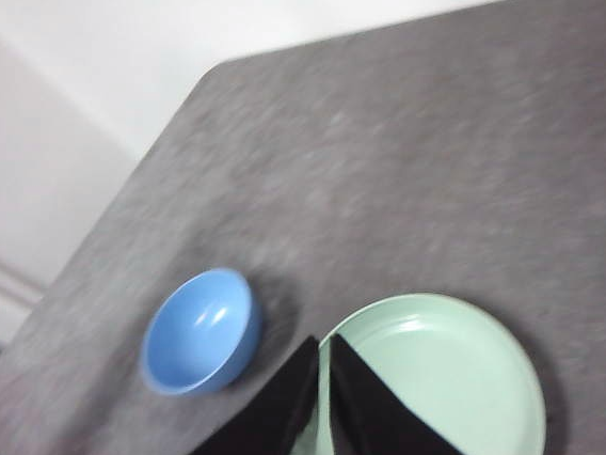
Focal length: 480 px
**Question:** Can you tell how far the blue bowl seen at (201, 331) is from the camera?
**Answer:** 22.2 inches

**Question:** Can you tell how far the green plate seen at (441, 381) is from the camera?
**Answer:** 15.2 inches

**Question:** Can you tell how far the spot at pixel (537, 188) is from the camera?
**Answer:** 17.7 inches

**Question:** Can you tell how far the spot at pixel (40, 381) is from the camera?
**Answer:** 26.8 inches

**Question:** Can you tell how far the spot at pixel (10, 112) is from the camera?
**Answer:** 54.7 inches

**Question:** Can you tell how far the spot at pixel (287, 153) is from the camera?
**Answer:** 27.9 inches

